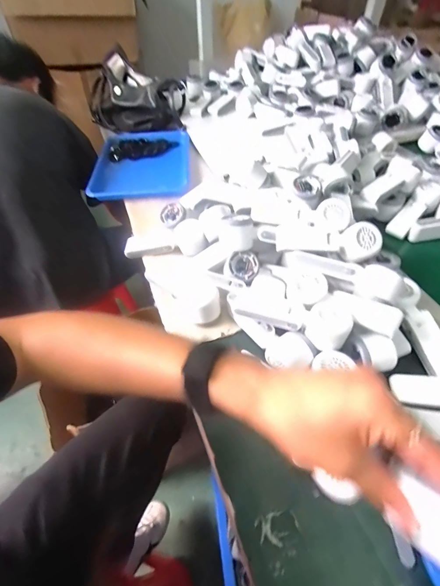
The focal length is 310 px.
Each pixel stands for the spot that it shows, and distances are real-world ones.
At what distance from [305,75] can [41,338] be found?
3.896ft

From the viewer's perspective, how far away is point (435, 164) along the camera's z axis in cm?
76.9

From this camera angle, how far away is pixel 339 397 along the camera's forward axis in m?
0.207

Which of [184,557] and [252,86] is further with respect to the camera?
[252,86]

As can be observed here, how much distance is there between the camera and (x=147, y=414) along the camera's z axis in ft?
1.957

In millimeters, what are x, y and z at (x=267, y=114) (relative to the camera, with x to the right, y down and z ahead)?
(150, -567, 985)

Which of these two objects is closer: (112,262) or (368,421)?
(368,421)

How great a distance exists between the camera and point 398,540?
32.8 centimetres

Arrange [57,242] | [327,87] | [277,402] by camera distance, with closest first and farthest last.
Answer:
[277,402]
[57,242]
[327,87]

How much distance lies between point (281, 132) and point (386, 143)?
0.292 m

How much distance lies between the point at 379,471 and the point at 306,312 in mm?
259

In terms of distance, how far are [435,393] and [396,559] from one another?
7.84 inches

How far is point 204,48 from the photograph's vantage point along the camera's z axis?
112.6cm

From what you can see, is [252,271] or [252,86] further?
[252,86]

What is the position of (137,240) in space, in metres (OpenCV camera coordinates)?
(-0.174, -0.111, 0.654)

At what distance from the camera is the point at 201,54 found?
1.153m

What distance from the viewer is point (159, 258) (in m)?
0.655

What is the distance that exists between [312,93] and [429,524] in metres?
1.084

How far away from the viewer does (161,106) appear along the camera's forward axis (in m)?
1.016

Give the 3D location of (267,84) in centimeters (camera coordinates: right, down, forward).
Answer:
(16.1, -71.4, 106.3)

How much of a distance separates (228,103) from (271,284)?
835 mm

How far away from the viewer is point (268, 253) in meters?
0.611

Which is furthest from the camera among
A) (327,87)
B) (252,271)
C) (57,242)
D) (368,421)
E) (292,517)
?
(327,87)
